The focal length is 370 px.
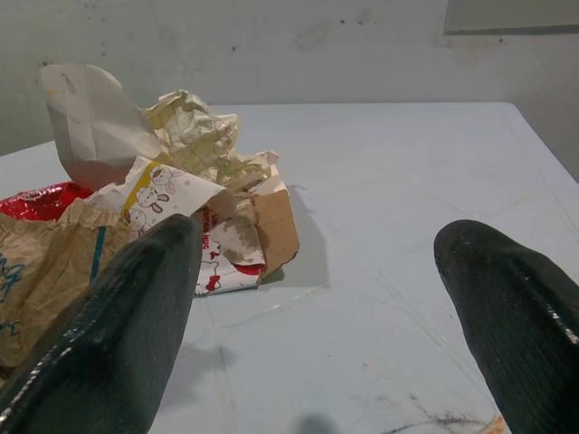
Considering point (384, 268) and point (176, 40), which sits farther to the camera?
point (176, 40)

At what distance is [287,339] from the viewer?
199mm

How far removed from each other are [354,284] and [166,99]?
20.9cm

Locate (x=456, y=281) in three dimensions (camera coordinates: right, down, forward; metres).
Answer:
(0.042, 0.017, 0.091)

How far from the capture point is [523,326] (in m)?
0.067

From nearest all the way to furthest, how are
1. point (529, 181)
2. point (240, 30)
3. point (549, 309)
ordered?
point (549, 309)
point (529, 181)
point (240, 30)

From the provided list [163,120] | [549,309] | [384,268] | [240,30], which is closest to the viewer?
[549,309]

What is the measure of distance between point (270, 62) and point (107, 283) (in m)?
0.860

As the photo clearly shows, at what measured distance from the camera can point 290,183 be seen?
15.42 inches

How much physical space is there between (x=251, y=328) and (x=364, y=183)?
0.219 metres

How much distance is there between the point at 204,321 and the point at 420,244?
6.40 inches

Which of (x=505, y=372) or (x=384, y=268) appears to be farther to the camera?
(x=384, y=268)

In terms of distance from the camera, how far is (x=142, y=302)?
0.213ft

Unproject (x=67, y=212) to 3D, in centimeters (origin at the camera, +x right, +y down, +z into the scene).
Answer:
(-10.8, 0.0, 18.1)

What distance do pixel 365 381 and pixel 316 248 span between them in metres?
0.119

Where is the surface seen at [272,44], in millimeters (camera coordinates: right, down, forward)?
(-34, -381, 836)

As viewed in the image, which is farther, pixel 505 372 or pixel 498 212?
pixel 498 212

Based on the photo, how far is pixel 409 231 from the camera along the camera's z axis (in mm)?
291

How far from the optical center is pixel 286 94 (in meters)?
0.862

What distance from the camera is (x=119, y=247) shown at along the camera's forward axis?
0.597 ft

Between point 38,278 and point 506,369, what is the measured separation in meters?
0.177

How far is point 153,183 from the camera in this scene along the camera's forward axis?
255mm

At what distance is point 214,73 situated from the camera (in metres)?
0.869
